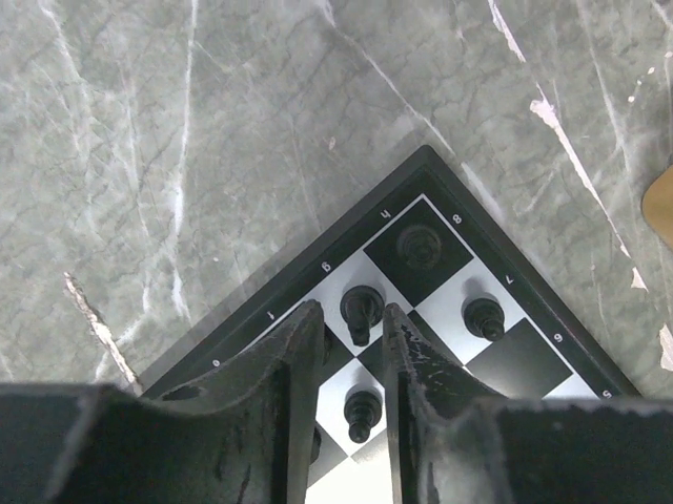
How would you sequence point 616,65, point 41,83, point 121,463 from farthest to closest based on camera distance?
point 41,83
point 616,65
point 121,463

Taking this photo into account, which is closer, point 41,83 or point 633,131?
point 633,131

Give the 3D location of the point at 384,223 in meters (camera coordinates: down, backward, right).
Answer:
(-0.011, -0.180, 0.019)

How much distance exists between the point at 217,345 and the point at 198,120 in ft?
0.320

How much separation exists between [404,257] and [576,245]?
7.6cm

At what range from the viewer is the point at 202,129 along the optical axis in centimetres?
20.2

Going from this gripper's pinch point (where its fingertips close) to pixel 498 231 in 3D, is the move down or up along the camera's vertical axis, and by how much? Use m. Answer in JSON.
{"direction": "up", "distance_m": 0.026}

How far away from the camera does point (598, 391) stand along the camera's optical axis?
17.7 cm

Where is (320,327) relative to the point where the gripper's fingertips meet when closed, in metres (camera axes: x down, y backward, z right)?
(0.004, 0.011, -0.010)

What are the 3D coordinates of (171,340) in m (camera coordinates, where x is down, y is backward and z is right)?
(0.041, -0.216, -0.076)

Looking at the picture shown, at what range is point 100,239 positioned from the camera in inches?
8.46

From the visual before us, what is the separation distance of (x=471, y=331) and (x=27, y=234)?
204 mm

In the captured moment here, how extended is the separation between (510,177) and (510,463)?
0.572 ft

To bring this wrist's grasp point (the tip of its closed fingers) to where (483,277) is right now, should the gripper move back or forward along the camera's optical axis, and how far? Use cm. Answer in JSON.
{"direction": "forward", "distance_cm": 2.8}

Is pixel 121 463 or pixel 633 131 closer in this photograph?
pixel 121 463

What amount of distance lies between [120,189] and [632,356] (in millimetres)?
239

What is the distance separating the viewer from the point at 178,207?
20.8 centimetres

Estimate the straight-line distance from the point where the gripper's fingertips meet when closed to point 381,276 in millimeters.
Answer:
37

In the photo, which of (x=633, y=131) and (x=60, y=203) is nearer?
(x=633, y=131)

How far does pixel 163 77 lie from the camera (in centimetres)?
20.1

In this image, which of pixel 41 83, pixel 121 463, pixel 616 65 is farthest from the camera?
pixel 41 83

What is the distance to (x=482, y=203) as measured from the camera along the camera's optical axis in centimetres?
18.9

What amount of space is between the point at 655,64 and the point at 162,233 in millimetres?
221

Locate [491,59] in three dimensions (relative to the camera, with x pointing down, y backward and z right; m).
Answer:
(-0.079, -0.182, 0.064)

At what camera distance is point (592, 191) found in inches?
7.19

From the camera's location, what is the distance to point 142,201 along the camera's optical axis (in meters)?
0.210

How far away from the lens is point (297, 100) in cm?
19.5
